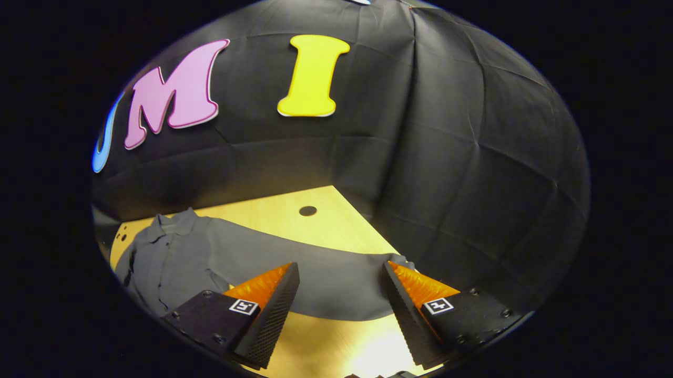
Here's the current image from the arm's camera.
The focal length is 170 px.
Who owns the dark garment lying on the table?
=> Can't tell from the photo.
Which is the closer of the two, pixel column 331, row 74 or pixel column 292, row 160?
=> pixel column 331, row 74
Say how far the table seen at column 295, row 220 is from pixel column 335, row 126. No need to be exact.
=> 324 mm
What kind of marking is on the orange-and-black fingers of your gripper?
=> Each finger has a small square black-and-white tag on it.
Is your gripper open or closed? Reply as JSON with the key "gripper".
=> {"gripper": "open"}
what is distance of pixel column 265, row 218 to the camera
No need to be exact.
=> 447 mm
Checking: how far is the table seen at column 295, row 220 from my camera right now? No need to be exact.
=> 443 mm
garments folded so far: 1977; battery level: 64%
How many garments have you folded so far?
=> 1977 garments
